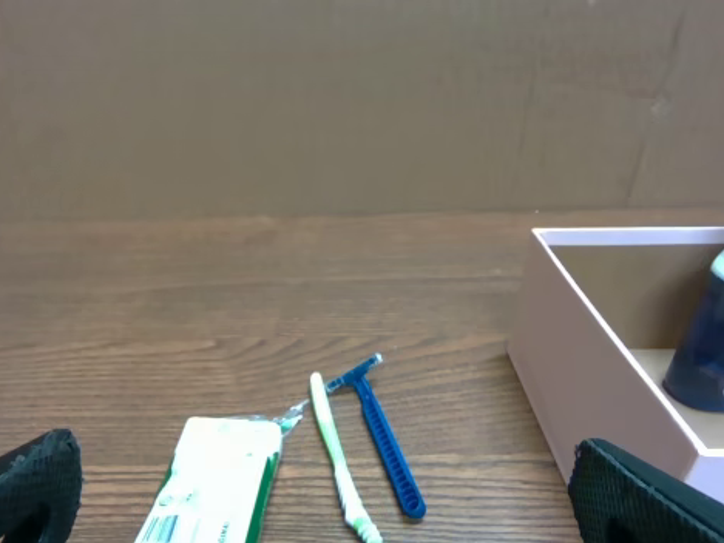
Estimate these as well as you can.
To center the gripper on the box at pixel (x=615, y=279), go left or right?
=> Right
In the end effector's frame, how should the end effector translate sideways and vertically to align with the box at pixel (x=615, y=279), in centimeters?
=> Right 19.7 cm and down 8.0 cm
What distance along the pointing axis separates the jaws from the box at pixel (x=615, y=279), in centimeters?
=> 23.9 cm
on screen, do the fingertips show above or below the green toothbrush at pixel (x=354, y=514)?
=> Above
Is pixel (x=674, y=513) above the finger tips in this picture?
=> No
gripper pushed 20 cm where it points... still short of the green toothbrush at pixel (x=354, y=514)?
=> No
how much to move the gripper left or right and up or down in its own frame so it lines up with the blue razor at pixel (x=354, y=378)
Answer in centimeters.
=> Right 1.7 cm and down 14.3 cm
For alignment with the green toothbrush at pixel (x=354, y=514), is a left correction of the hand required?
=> No
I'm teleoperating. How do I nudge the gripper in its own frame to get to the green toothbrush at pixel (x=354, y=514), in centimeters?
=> Right 1.3 cm, down 14.9 cm and forward 10.7 cm
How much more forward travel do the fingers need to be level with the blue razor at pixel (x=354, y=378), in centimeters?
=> 21.2 cm
